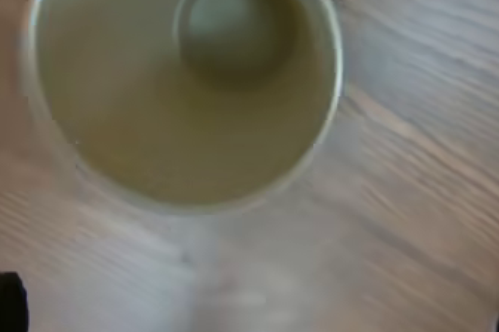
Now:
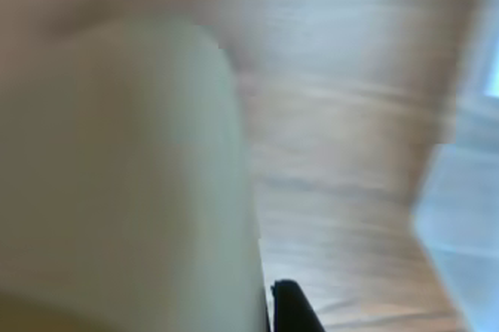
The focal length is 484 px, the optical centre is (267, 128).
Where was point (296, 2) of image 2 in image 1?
[491, 78]
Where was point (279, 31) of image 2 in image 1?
[462, 100]
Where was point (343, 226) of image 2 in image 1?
[430, 303]
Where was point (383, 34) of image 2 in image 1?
out of view
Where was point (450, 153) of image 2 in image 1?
out of view
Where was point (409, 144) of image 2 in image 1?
out of view
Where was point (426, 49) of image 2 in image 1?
out of view
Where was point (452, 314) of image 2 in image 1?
out of view
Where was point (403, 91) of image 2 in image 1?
out of view
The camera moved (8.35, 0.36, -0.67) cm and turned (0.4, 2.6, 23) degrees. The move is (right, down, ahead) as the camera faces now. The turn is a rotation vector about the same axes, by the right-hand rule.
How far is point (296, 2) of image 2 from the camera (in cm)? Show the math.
Same point in image 1: (491, 78)
Lens distortion: small
With the camera's turn undone = (491, 78) rotated by (-0.4, -2.6, -23) degrees = (430, 5)
Disparity in x = 430 - 296 = 134 px
Pixels from centre = 430 - 267 = 163 px
Depth = (focal length * move right - pixels from centre * move ahead) / disparity = (484 * 8.35 - 163 * (-0.67)) / 134 = (4041.4 - (-109.21)) / 134 = 4150.61 / 134 = 31.0 cm
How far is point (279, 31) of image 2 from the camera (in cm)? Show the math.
Same point in image 1: (462, 100)
Lens distortion: small
With the camera's turn undone = (462, 100) rotated by (-0.4, -2.6, -23) degrees = (412, 35)
Disparity in x = 412 - 279 = 133 px
Pixels from centre = 412 - 267 = 145 px
Depth = (focal length * move right - pixels from centre * move ahead) / disparity = (484 * 8.35 - 145 * (-0.67)) / 133 = (4041.4 - (-97.15)) / 133 = 4138.55 / 133 = 31.1 cm
